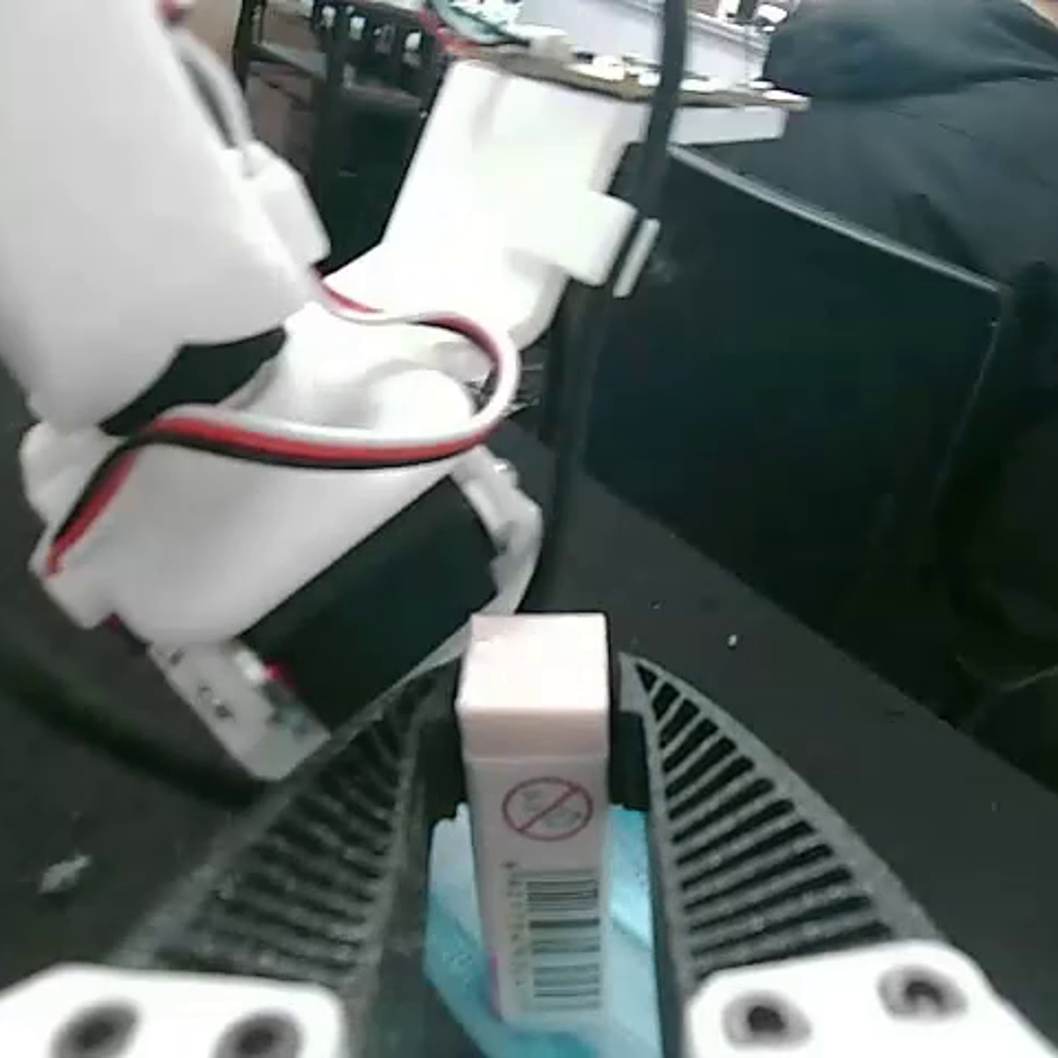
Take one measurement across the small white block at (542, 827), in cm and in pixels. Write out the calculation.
True size ≈ 1.7 cm
Endpoints: (472, 827), (607, 827)
Size in the image = 607 − 472 = 135 px
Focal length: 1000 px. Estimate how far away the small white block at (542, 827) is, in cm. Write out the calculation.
Distance = focal length × true size ÷ size in the image = 1000 × 1.7 ÷ 135 = 12.6 cm
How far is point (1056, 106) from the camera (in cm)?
63.0
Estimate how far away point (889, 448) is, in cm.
61.9
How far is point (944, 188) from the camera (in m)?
0.63
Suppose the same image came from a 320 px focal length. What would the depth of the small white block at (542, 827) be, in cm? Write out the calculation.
Distance = focal length × true size ÷ size in the image = 320 × 1.7 ÷ 135 = 4.0 cm
